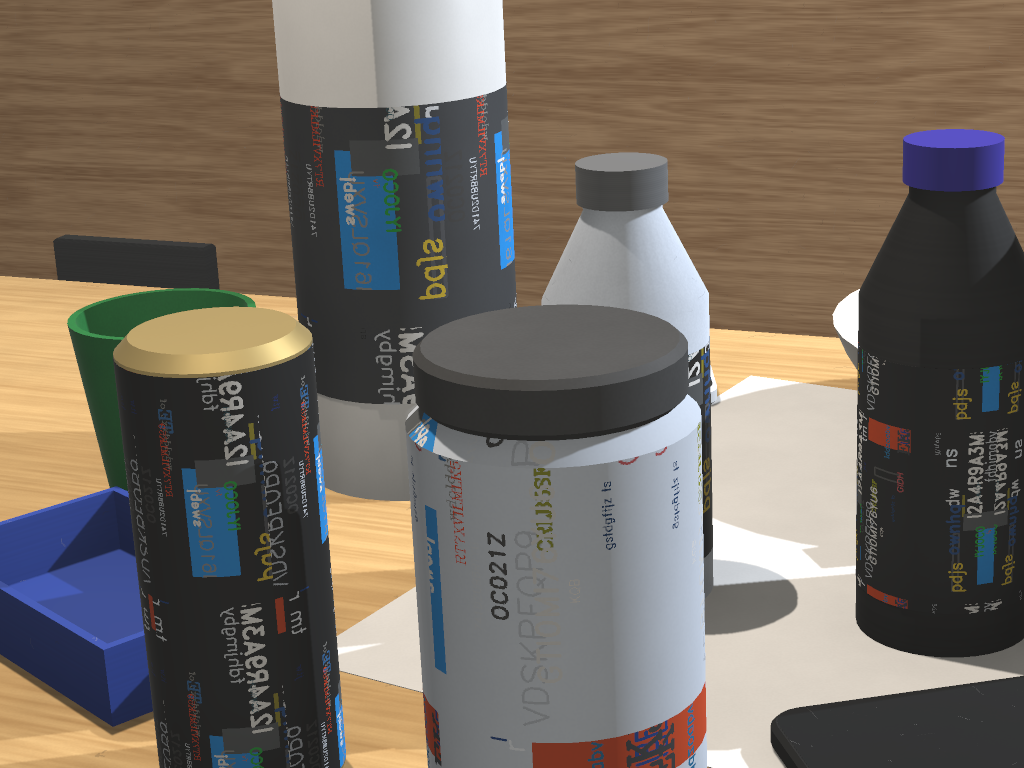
shallower of the bottle at (943,410) and the jar at (558,541) ... jar
the can at (231,539) observed depth (inches) ... 20
point (148,575) depth (inches) ... 21
